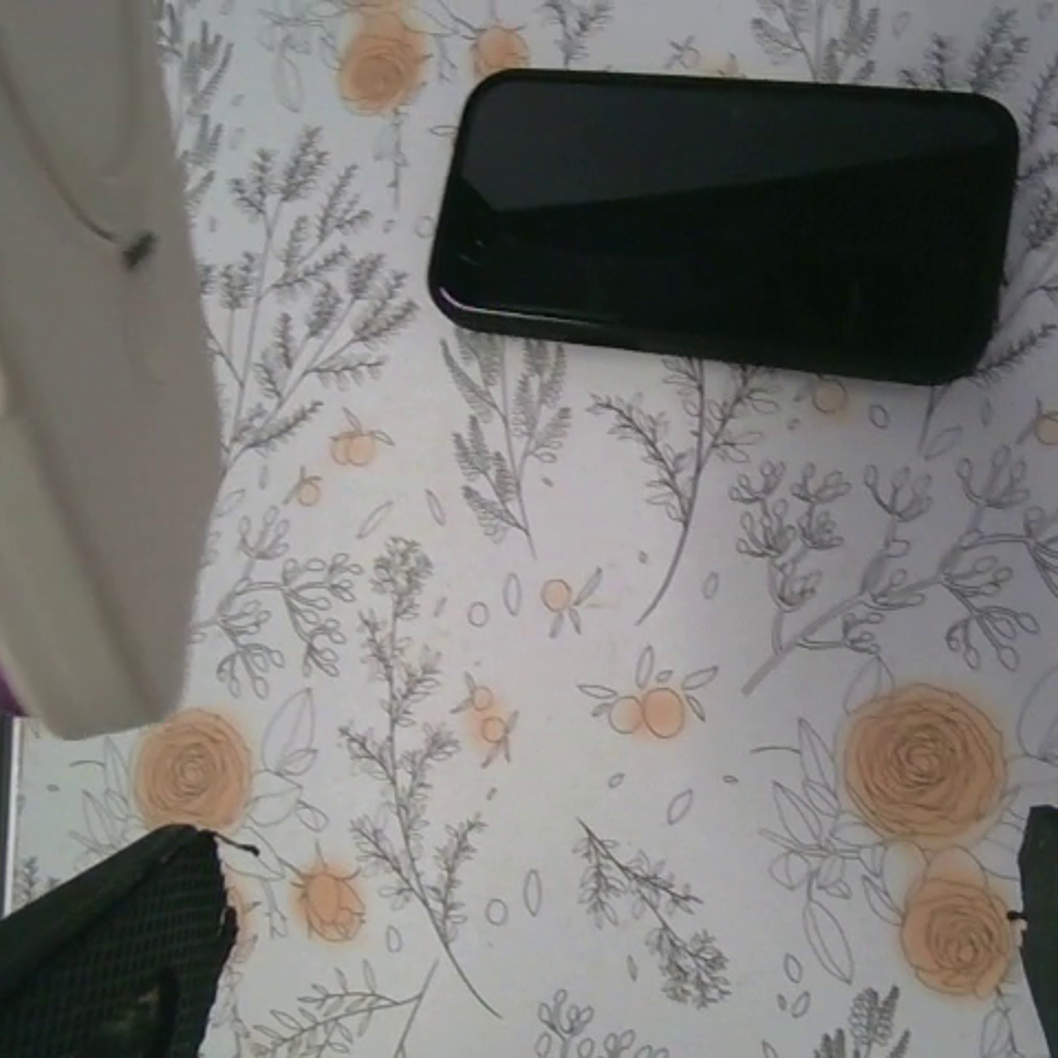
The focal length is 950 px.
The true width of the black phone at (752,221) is 3.0 in.
